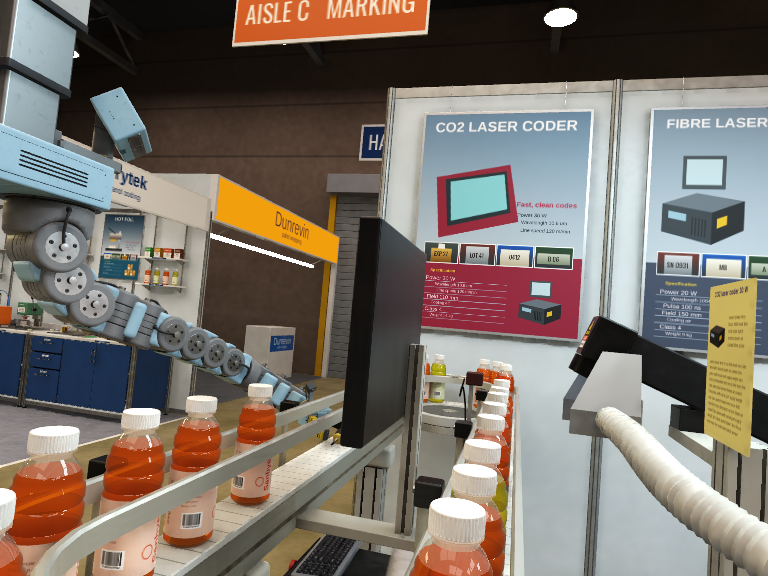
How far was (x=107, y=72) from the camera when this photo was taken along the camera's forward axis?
12997 millimetres

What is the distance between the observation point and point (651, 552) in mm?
2022

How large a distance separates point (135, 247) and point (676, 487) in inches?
262.17

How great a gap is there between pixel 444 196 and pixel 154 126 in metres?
12.295

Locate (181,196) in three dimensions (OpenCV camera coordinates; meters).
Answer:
(-2.221, -1.003, 5.576)

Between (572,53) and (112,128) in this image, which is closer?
(112,128)

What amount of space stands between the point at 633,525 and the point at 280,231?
7010 millimetres

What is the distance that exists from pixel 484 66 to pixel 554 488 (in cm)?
1008.1

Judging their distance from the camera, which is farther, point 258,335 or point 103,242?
point 258,335

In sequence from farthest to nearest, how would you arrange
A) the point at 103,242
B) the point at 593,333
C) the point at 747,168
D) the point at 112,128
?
the point at 103,242, the point at 747,168, the point at 593,333, the point at 112,128

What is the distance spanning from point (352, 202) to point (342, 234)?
0.723 meters

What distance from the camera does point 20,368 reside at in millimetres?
5756

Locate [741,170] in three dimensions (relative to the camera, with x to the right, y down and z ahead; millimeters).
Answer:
(1424, -468, 2024)

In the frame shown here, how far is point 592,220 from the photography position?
2177mm

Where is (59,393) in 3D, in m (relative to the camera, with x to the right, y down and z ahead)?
(-3.566, 1.159, 5.587)

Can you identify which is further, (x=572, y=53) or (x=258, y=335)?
(x=572, y=53)

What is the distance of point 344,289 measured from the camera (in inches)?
427.48

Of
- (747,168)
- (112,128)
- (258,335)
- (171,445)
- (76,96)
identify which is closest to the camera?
(112,128)

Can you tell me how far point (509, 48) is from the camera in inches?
410.07

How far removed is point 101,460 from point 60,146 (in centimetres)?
68.4

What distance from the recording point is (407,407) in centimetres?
95.4

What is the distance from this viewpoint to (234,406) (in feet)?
22.356

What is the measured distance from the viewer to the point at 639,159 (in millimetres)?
2148
